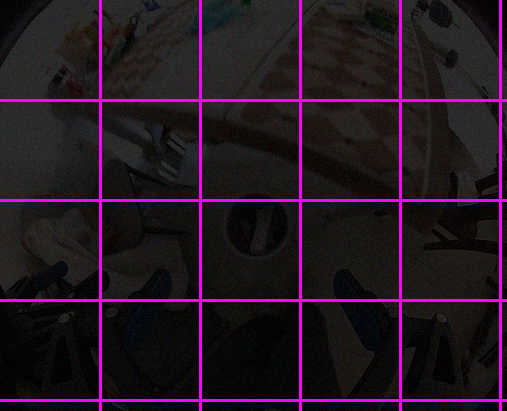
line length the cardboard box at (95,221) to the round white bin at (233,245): 49.9 centimetres
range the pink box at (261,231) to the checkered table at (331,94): 54.9 centimetres
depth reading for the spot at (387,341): 4.8 centimetres
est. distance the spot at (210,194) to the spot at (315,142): 86.6 centimetres
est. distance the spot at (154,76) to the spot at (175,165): 83.4 centimetres
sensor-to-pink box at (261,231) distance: 71.0 centimetres
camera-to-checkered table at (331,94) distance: 21.6 centimetres
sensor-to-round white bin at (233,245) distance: 69.7 centimetres
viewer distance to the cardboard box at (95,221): 49.9 centimetres
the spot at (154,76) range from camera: 29.6 centimetres
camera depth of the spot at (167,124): 29.1 centimetres
